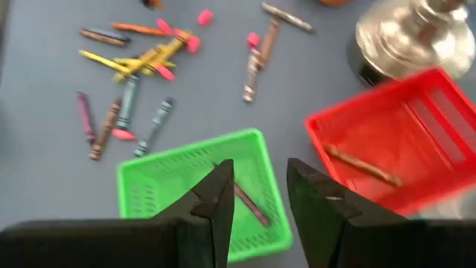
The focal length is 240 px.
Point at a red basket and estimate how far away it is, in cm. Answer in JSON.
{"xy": [402, 126], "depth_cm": 28.1}
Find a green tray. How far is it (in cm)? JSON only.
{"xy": [158, 177], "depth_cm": 28.7}
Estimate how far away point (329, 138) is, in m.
0.286
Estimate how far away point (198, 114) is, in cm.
32.0
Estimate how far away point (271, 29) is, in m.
0.350
